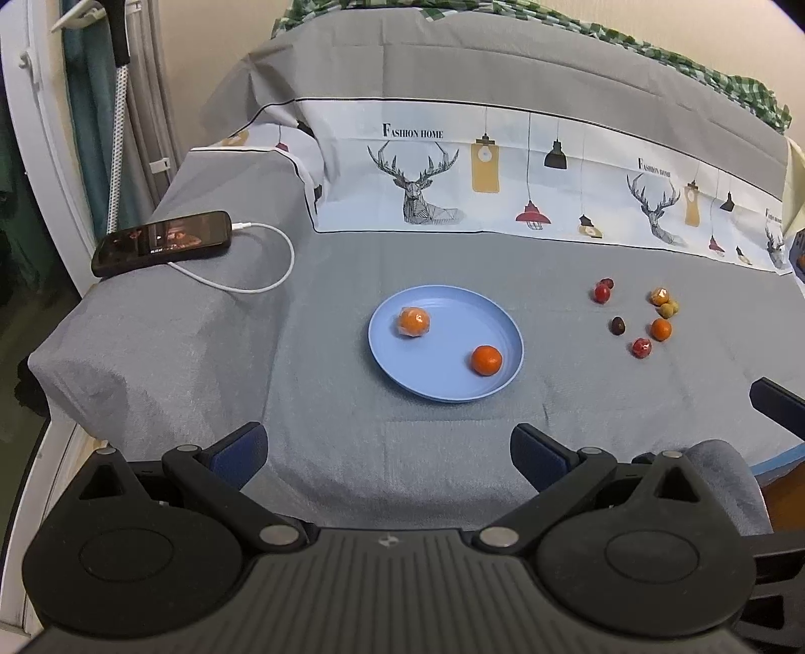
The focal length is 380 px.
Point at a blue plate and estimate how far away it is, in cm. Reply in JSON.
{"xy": [433, 383], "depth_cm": 44.8}
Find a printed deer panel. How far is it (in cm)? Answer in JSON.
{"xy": [423, 186], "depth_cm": 74.4}
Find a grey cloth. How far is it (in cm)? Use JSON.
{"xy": [352, 453], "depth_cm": 38.4}
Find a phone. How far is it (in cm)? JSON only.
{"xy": [164, 242], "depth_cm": 34.1}
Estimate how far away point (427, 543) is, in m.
0.06
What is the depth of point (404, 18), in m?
0.58
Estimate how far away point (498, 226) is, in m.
0.72
